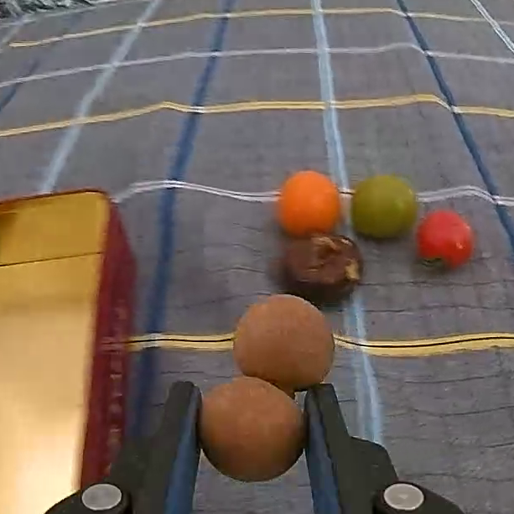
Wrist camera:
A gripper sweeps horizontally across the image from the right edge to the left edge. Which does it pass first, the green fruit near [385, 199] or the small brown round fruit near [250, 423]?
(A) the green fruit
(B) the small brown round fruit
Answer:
(A)
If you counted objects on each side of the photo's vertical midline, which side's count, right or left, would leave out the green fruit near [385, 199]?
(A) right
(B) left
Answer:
(B)
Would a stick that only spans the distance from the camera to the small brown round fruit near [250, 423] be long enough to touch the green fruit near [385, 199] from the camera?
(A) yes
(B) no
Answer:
(B)
